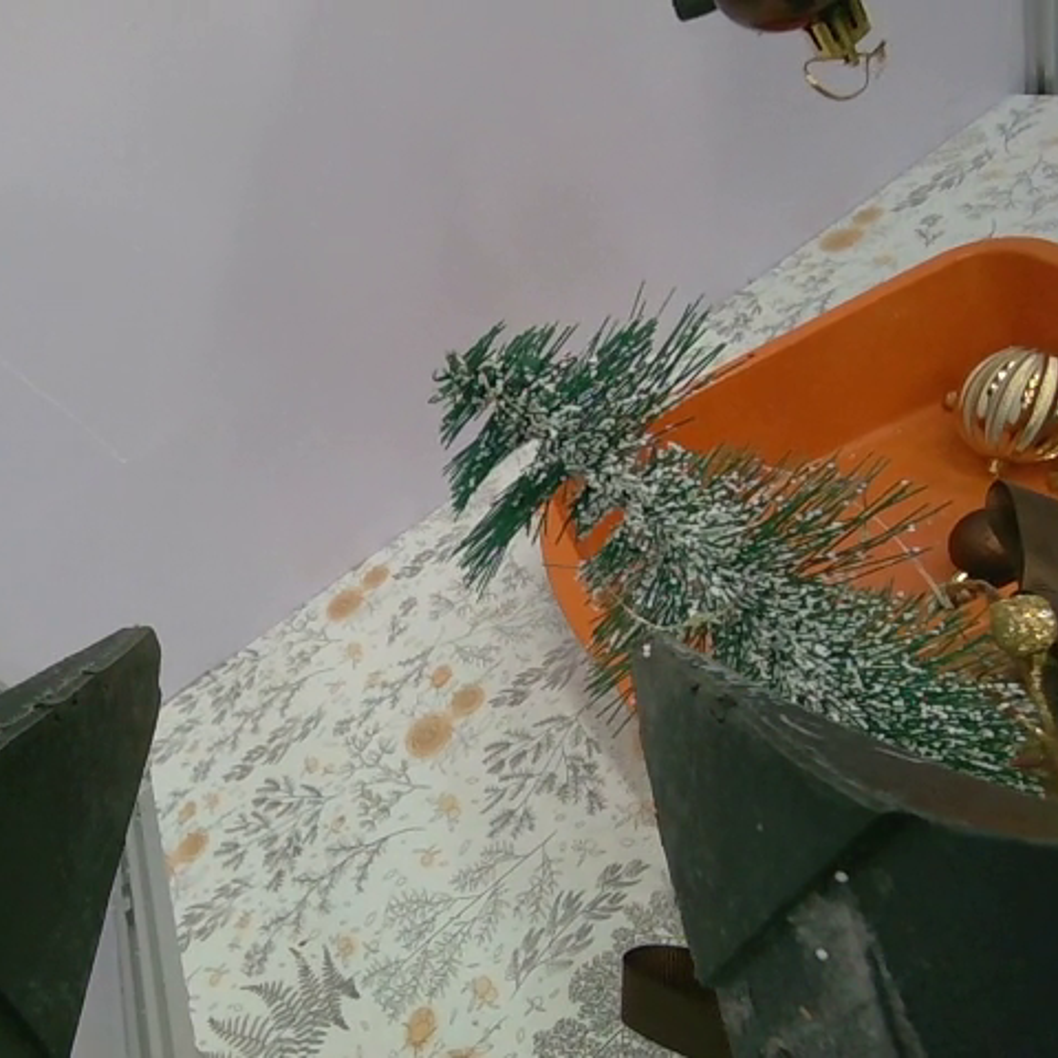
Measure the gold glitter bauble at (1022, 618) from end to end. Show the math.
Real size: about 1.3 cm
Endpoints: (1022, 596), (1022, 657)
Apparent size = 657 - 596 = 61 px
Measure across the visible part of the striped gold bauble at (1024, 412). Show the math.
Real size: about 7.3 cm
Endpoints: (999, 354), (1044, 459)
Apparent size = sqrt((1044 - 999)^2 + (459 - 354)^2) = 114 px
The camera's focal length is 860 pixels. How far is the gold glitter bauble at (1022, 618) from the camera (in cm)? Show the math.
Distance = focal length * real size / apparent size = 860 * 1.3 / 61 = 18.3 cm
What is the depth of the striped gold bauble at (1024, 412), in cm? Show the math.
Distance = focal length * real size / apparent size = 860 * 7.3 / 114 = 55.1 cm
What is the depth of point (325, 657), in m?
0.792
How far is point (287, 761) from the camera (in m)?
0.723
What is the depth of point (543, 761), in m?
0.601
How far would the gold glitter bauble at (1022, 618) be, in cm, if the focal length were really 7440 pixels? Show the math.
Distance = focal length * real size / apparent size = 7440 * 1.3 / 61 = 158.6 cm
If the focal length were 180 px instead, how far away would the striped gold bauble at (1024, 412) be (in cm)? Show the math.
Distance = focal length * real size / apparent size = 180 * 7.3 / 114 = 11.5 cm
